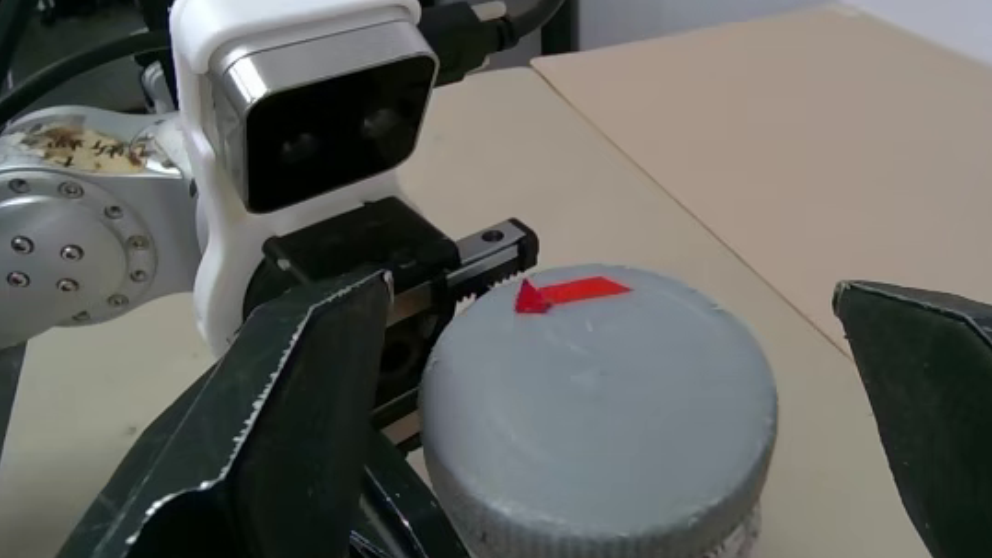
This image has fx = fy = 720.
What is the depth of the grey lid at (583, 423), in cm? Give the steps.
Real size ≈ 4.5 cm
Opposite edges: (424, 423), (775, 423)
Size in the image = 775 − 424 = 351 px
Distance from the camera = focal length × real size / size in the image = 720 × 4.5 / 351 = 9.2 cm
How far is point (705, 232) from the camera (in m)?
0.464
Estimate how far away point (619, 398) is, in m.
0.091
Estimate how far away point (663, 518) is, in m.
0.081
